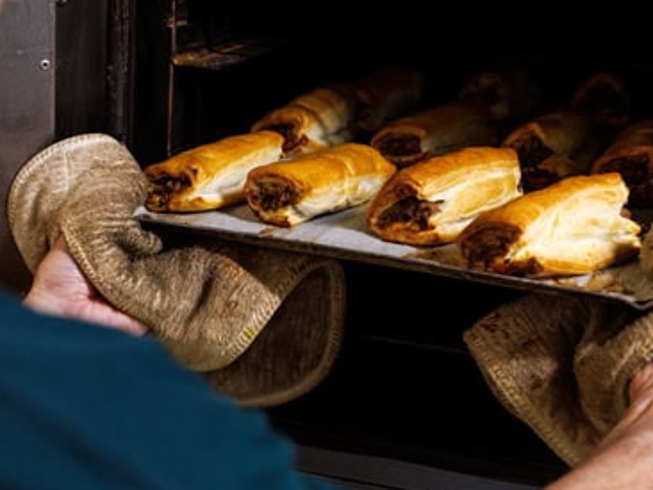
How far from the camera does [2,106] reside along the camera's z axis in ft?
7.11

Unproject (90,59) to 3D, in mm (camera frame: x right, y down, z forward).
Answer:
(-354, -278, 2217)

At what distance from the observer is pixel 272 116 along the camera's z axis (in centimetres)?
249

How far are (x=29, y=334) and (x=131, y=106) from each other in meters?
1.36

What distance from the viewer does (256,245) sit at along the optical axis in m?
2.09

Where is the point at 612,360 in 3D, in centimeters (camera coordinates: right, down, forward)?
(36, 15, 191)

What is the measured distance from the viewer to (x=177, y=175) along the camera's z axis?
216 centimetres

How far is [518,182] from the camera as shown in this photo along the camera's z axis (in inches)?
90.1

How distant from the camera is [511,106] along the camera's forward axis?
8.80ft

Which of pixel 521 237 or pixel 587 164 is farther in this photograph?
pixel 587 164

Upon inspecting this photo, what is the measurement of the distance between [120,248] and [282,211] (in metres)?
0.25

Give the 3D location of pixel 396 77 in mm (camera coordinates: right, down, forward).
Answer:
(128, -306, 2716)

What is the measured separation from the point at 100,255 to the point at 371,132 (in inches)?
27.9

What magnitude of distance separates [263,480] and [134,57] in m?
1.35

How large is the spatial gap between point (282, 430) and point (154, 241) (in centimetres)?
36

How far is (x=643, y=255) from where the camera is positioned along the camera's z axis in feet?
6.50

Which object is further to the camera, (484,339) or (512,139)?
(512,139)

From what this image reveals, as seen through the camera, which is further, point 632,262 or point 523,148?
point 523,148

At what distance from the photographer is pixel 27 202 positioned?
2202mm

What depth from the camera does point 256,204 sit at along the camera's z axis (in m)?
2.15

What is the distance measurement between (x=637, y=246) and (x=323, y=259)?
460mm
